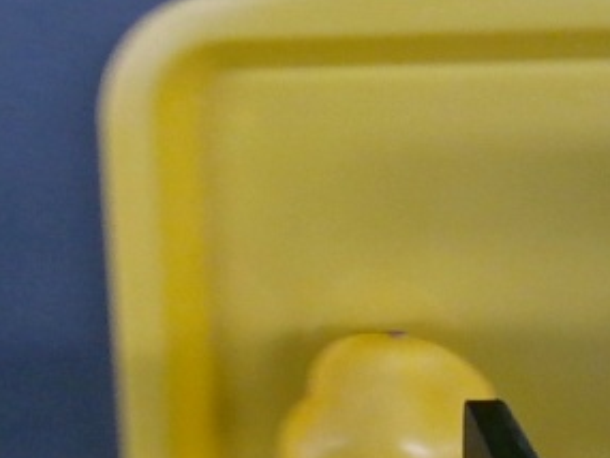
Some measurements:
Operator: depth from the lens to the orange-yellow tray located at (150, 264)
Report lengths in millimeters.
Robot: 253 millimeters
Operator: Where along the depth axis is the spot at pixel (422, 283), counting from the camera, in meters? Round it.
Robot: 0.28 meters
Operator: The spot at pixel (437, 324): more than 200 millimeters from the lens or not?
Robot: yes
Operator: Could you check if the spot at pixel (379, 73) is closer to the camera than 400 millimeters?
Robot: yes
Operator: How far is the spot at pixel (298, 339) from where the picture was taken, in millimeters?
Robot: 282 millimeters
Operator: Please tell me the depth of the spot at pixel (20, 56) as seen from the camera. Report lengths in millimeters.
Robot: 266 millimeters
